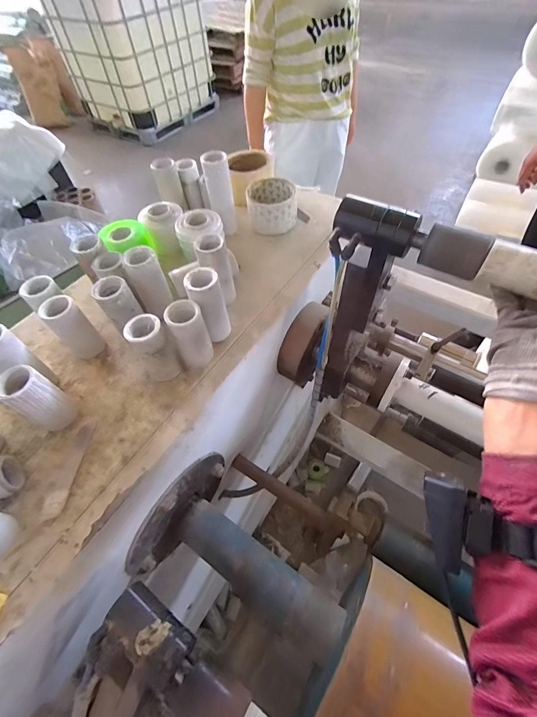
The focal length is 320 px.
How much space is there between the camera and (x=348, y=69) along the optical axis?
1.181m

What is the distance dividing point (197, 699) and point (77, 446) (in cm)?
26.6

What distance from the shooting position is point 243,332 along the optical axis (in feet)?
1.482

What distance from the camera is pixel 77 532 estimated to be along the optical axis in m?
0.326

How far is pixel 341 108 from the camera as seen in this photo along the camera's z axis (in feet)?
4.181

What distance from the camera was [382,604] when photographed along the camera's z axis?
343 mm

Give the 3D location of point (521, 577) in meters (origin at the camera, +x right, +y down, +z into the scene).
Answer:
(0.174, 0.150, 0.224)

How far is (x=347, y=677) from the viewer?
0.309m

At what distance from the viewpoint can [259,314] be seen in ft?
1.533

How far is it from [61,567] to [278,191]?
0.603 meters

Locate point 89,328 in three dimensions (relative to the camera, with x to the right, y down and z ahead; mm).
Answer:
(-230, -39, 420)

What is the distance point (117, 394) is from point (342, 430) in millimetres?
1081

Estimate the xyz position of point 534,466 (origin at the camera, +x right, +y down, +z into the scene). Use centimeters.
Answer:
(19.4, 7.8, 23.6)

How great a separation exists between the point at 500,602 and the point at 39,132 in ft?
9.520

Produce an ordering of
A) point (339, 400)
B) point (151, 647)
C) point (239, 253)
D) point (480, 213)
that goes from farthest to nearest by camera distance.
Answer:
point (480, 213)
point (339, 400)
point (239, 253)
point (151, 647)

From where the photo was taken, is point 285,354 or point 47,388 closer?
point 47,388

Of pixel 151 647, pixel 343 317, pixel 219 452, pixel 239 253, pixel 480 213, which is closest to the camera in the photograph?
pixel 151 647

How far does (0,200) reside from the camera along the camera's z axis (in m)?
2.074

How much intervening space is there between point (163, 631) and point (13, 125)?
2644 mm

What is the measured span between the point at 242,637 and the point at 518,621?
1.264ft

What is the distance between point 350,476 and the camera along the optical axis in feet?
4.435

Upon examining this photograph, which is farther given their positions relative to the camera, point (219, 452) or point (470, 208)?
point (470, 208)
